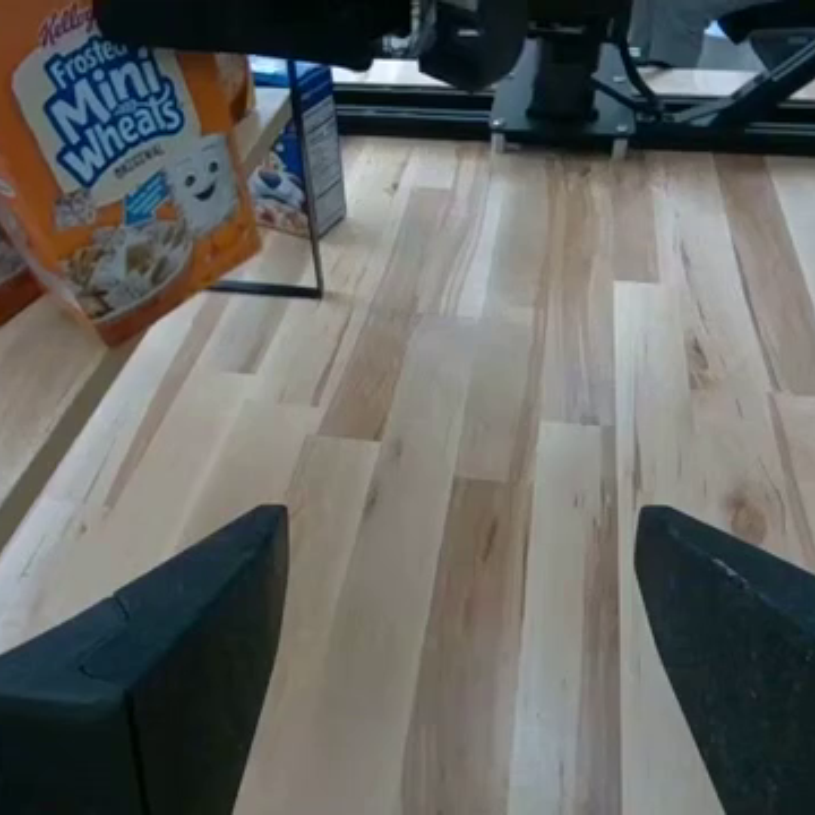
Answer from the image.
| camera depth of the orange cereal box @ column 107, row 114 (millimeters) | 213 |
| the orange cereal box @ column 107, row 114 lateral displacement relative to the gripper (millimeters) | left by 98 |
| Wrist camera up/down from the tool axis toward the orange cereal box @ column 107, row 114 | up |
